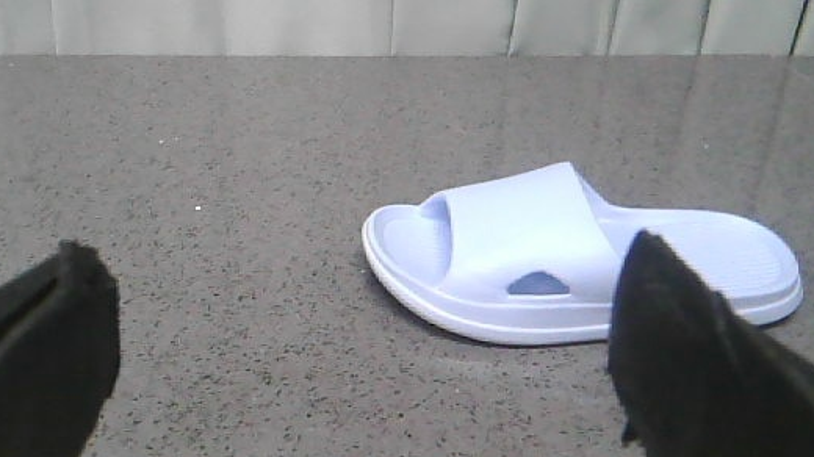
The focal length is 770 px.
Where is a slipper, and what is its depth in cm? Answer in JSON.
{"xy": [503, 260], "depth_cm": 38.8}
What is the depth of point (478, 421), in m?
0.343
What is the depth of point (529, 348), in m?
0.387
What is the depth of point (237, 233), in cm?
46.9
